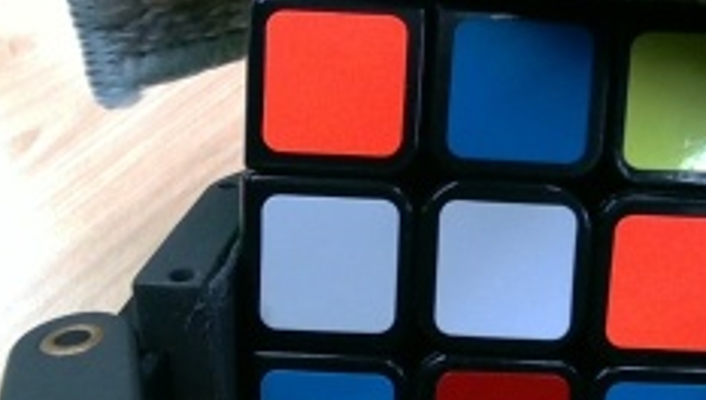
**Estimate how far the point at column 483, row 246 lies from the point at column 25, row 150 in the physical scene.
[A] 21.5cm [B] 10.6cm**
[A] 21.5cm

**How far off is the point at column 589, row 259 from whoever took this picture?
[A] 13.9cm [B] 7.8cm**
[B] 7.8cm

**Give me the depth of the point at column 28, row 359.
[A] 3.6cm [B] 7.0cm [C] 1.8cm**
[B] 7.0cm

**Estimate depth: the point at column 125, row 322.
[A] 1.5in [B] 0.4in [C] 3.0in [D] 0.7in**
[C] 3.0in

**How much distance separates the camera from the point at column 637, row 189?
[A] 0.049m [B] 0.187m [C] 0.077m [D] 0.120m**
[C] 0.077m

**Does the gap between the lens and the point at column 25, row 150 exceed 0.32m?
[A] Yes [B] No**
[B] No

